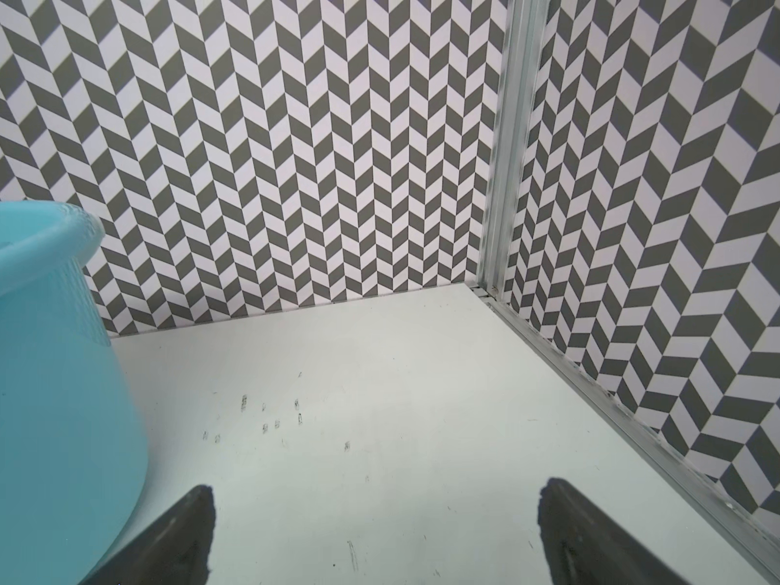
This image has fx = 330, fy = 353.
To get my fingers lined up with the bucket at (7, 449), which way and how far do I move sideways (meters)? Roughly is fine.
left: 0.16 m
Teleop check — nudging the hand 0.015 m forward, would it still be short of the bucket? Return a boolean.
true
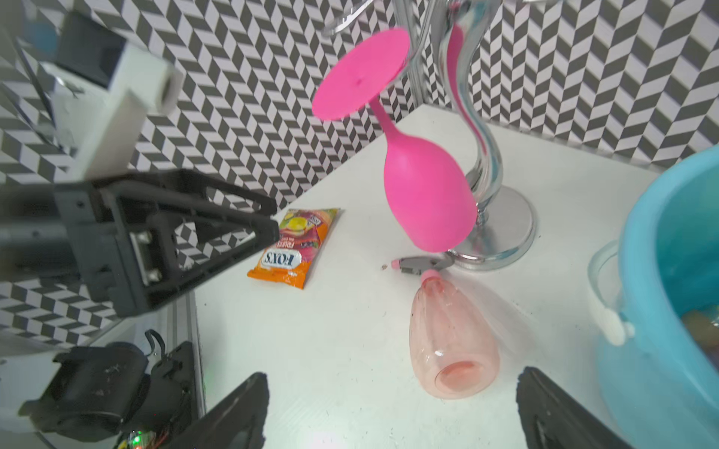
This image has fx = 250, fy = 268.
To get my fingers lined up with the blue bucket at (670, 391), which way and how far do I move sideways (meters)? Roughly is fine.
right: 0.15 m
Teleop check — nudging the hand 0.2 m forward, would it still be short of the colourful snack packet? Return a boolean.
true
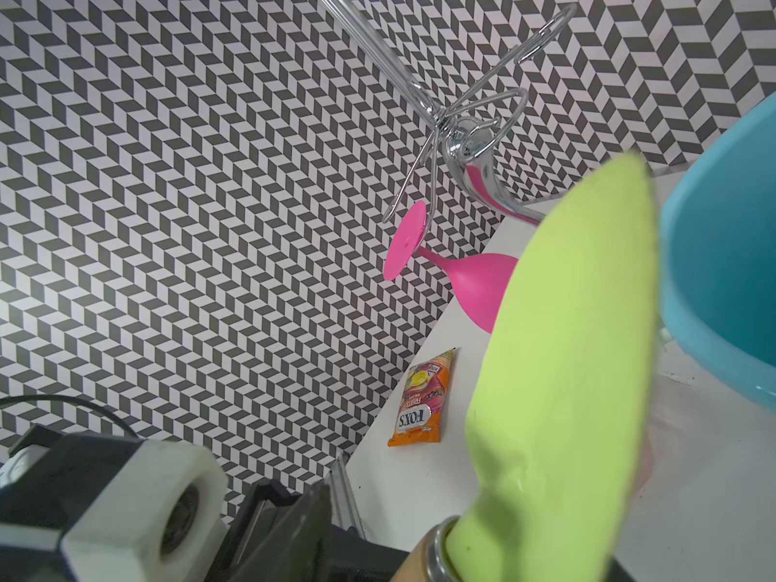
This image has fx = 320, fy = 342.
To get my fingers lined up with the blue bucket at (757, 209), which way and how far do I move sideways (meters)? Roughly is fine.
right: 0.21 m
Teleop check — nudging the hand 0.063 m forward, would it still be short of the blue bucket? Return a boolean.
true
